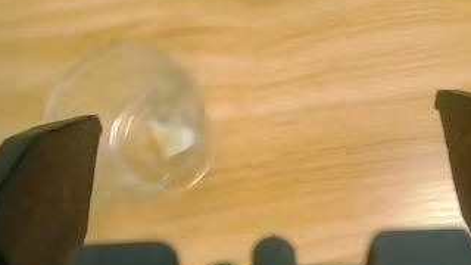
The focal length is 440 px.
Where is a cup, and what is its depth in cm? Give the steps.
Pixel: (142, 128)
Edge pixels: (92, 51), (171, 191)
Size in the image = sqrt((171 - 92)^2 + (191 - 51)^2) = 161 px
Real size: about 10.6 cm
Distance = focal length * real size / size in the image = 440 * 10.6 / 161 = 29.0 cm
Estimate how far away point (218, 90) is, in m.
0.285
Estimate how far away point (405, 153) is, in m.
0.281
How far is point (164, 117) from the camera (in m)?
0.283
